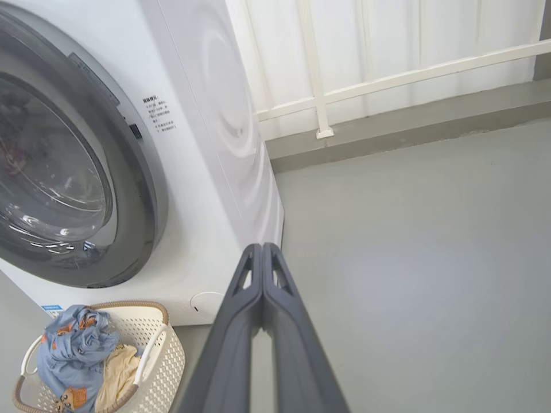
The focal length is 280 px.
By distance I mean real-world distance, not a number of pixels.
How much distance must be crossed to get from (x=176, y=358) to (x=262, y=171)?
431 mm

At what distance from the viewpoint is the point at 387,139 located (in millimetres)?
1043

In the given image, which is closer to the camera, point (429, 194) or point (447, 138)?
point (429, 194)

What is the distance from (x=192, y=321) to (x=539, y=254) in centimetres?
69.9

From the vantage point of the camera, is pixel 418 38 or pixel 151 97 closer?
pixel 151 97

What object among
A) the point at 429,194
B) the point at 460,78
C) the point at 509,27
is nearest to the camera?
the point at 429,194

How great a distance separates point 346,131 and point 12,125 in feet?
3.45

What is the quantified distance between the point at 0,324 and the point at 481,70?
191.2cm

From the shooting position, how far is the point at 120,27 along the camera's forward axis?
29.7cm

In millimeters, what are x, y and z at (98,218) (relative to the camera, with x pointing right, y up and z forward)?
(-323, -21, 490)

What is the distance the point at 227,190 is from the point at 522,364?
0.50 metres

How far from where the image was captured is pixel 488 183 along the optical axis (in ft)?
2.52

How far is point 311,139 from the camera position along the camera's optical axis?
3.828ft

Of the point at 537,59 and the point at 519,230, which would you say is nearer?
the point at 519,230

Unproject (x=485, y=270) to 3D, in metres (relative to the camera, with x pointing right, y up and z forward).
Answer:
(0.399, -0.122, 0.563)

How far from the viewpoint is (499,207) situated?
687 mm

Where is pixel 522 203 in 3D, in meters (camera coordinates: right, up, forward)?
(0.564, 0.006, 0.674)

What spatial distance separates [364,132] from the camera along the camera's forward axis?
1107 millimetres

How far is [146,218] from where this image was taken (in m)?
0.38

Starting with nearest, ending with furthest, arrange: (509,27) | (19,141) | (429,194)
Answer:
(19,141) < (429,194) < (509,27)

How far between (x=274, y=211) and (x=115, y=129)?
48.4 cm

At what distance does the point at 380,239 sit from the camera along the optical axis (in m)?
0.71

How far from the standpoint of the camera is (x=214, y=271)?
500 millimetres
